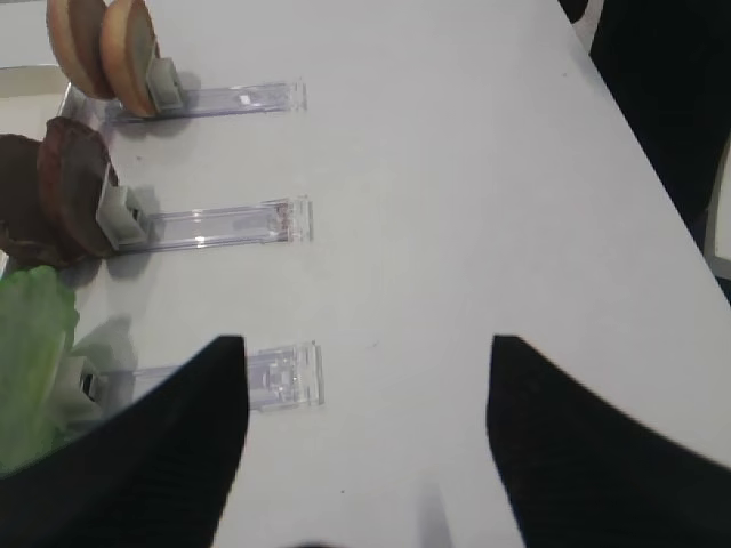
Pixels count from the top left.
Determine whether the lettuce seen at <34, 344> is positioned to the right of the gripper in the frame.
nope
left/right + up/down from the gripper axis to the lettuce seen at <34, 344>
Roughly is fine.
17 centimeters left and 8 centimeters down
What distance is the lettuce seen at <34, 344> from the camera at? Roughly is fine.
about 29 centimeters
